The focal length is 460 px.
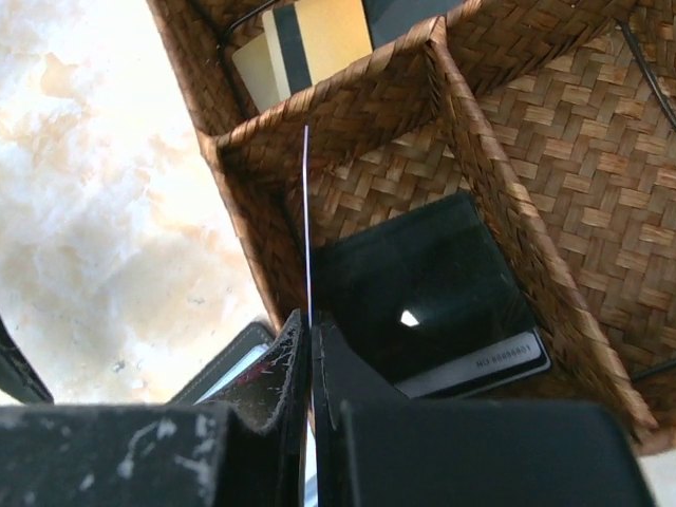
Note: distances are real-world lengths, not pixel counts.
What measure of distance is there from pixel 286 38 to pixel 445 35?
0.391ft

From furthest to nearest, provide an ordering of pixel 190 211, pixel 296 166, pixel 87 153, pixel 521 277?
pixel 87 153, pixel 190 211, pixel 296 166, pixel 521 277

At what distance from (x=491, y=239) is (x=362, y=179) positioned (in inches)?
2.74

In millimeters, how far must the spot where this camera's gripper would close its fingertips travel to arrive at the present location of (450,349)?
91

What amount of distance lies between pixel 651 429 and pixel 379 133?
0.516 ft

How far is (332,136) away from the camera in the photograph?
20.7 centimetres

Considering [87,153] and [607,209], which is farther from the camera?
[87,153]

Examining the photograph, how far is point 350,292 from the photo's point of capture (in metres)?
0.226

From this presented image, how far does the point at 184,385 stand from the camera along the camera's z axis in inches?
9.98

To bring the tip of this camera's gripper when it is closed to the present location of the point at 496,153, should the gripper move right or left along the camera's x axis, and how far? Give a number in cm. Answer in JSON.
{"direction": "right", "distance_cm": 6.0}

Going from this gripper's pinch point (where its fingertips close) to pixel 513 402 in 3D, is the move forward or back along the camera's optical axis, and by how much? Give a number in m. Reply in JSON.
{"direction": "back", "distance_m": 0.114}

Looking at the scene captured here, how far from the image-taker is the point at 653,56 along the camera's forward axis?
0.209 meters

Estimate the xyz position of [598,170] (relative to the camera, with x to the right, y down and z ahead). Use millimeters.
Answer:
(120, -38, 213)

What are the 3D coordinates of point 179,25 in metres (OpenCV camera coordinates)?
(-0.070, -0.100, 0.198)

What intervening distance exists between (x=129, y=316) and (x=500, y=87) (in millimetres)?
239

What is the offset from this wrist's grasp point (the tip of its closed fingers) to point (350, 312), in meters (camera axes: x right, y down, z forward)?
(0.014, 0.007, 0.077)

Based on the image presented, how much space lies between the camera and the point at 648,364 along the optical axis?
0.199 meters

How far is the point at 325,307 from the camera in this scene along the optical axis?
8.99 inches

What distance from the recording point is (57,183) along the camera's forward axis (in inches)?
11.52

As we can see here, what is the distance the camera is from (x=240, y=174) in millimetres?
196

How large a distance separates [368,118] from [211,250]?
11.7cm

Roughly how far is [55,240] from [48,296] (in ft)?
0.118

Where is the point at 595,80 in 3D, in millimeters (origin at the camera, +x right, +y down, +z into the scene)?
(122, -82, 218)

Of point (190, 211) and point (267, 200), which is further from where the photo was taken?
point (190, 211)

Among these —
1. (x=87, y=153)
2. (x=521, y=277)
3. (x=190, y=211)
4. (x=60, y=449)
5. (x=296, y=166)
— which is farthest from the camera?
(x=87, y=153)

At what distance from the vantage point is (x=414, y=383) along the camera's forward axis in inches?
8.50
